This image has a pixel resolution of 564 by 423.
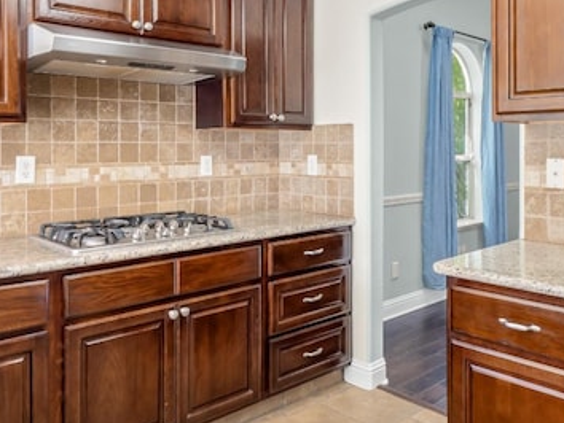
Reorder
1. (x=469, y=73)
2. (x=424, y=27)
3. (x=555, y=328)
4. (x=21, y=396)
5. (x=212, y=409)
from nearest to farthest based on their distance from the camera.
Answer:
(x=555, y=328), (x=21, y=396), (x=212, y=409), (x=424, y=27), (x=469, y=73)

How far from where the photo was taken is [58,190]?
279 cm

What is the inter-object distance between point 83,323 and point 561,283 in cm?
171

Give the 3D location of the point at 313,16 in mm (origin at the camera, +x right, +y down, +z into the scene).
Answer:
(189, -1184, 3339)

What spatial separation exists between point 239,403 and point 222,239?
0.80m

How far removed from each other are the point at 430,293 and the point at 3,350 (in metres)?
3.38

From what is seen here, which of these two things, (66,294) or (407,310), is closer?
(66,294)

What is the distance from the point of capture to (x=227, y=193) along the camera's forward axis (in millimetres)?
3431

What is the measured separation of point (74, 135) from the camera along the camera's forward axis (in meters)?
2.82

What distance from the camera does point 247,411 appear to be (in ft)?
9.54

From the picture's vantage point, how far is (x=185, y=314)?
8.37ft

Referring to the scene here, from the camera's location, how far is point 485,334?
1.91 m

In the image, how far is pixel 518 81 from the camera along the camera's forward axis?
2053 mm

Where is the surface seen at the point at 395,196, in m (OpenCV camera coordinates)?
(0.88, -0.12, 4.30)

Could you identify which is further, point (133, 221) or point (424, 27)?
point (424, 27)

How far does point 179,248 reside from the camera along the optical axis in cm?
248

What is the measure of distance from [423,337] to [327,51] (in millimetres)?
2054

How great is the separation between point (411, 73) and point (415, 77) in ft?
0.16

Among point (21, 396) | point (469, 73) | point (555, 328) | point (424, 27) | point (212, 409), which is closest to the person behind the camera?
point (555, 328)

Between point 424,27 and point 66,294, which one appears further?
point 424,27

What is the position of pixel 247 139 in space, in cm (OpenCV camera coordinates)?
(-21, -45, 350)

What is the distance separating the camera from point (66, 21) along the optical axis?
2.40 m

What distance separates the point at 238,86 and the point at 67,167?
3.05 ft
